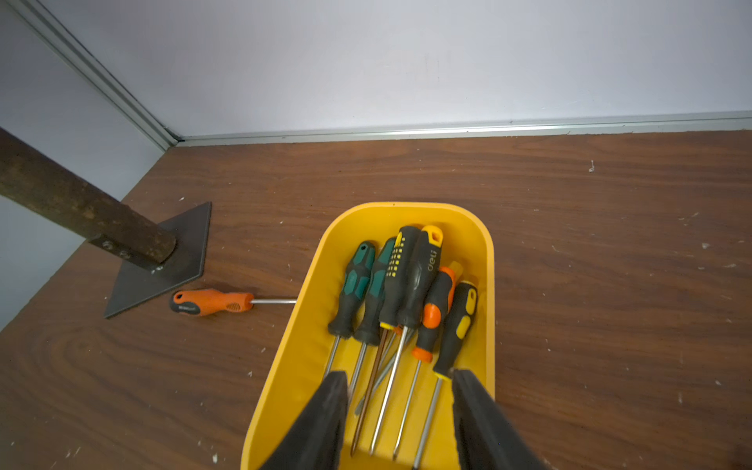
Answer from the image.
Prompt: If the black-and-yellow screwdriver at <458, 322> were knocked directly away from the orange-handled screwdriver at <202, 302>, would it slide toward the left or right edge of the picture?
Response: right

Prompt: A person faces the camera. To push the black-and-yellow screwdriver at <458, 322> toward the orange-handled screwdriver at <202, 302>, which way should they slide it, their right or left?
Response: right

